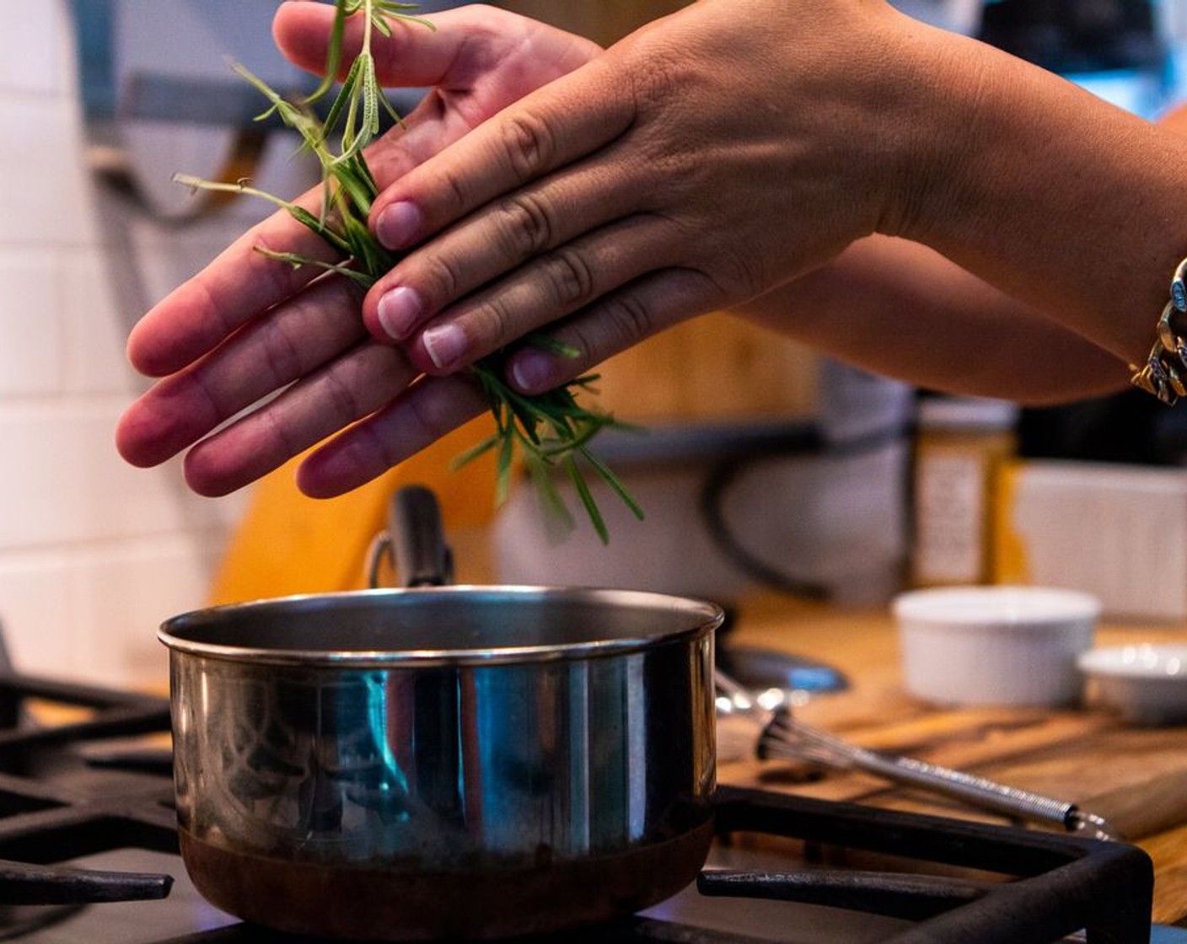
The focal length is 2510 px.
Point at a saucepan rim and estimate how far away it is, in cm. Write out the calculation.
Location: (290, 651)
Opposite edges: (157, 636), (722, 618)
Apparent size = sqrt((722 - 157)**2 + (636 - 618)**2) = 565 px
Real size ~ 17.7 cm
Depth = focal length * real size / apparent size = 2510 * 17.7 / 565 = 78.6 cm
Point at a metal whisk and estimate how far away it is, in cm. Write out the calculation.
Location: (904, 767)
Opposite edges: (718, 689), (1114, 835)
Apparent size = sqrt((1114 - 718)**2 + (835 - 689)**2) = 422 px
Real size ~ 15.6 cm
Depth = focal length * real size / apparent size = 2510 * 15.6 / 422 = 92.8 cm
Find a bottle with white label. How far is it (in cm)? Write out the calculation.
Location: (957, 487)
Opposite edges: (945, 582), (969, 397)
Apparent size = sqrt((969 - 945)**2 + (582 - 397)**2) = 187 px
Real size ~ 11.4 cm
Depth = focal length * real size / apparent size = 2510 * 11.4 / 187 = 153.0 cm
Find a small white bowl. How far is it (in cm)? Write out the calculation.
Location: (995, 644)
Opposite edges: (899, 644), (1090, 644)
Apparent size = 1090 - 899 = 191 px
Real size ~ 8.6 cm
Depth = focal length * real size / apparent size = 2510 * 8.6 / 191 = 113.0 cm
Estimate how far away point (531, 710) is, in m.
0.716
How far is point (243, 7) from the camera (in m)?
1.192
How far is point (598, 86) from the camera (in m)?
0.783
